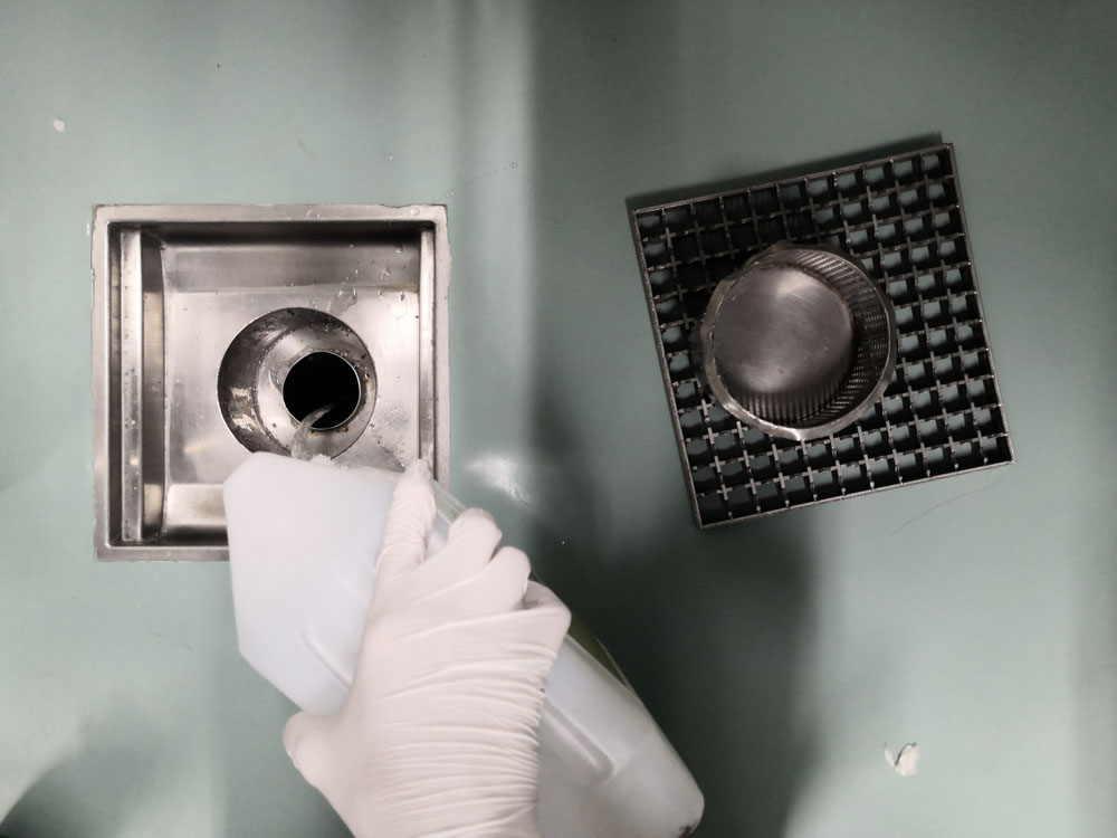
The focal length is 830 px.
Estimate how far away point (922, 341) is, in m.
0.475
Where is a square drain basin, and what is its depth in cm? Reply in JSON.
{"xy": [257, 353], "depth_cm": 51.1}
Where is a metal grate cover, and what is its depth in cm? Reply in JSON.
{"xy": [922, 298], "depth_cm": 47.5}
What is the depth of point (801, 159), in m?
0.478
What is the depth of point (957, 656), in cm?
48.2
